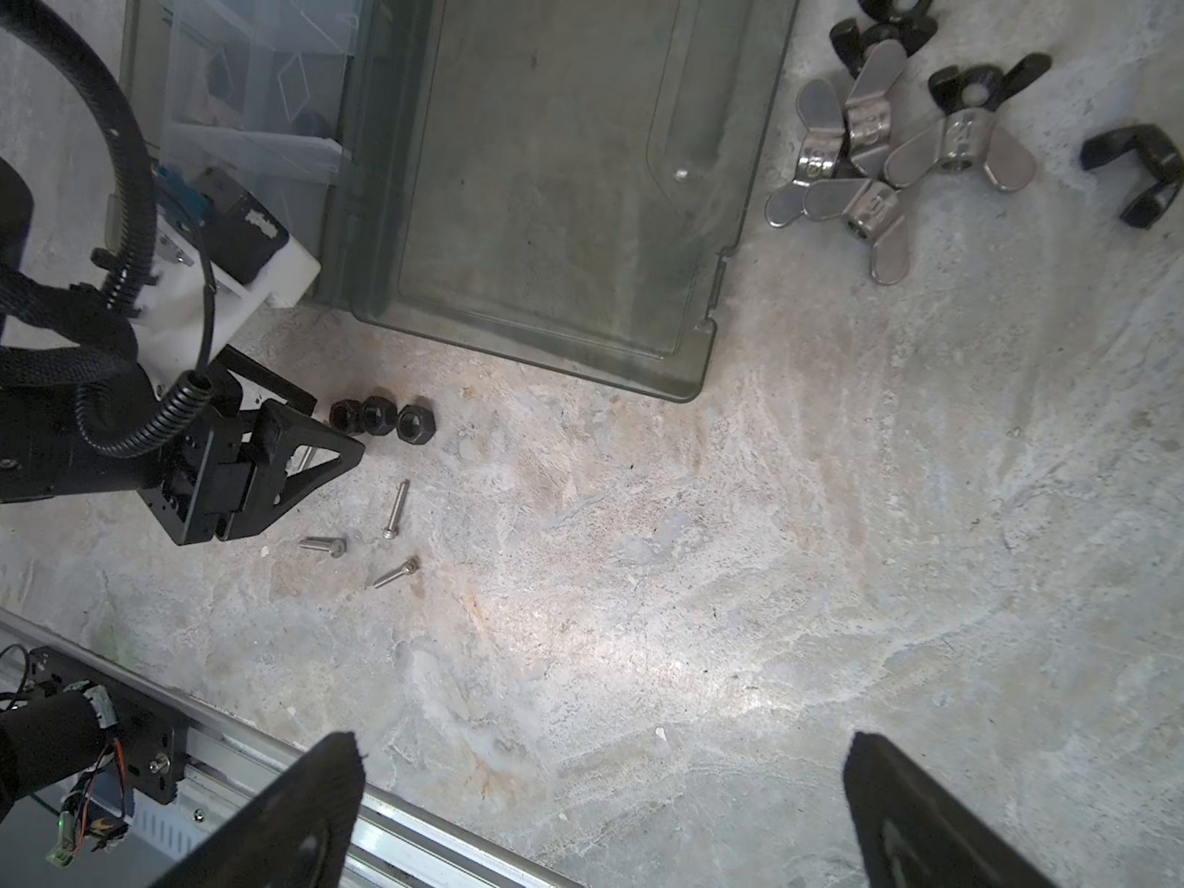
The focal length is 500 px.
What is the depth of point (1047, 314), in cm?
20.7
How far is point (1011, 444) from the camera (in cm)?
21.3
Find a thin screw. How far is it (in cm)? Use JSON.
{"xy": [395, 516], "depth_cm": 32.1}
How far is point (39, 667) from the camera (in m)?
0.46
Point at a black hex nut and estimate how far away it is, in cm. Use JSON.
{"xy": [414, 417], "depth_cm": 31.3}
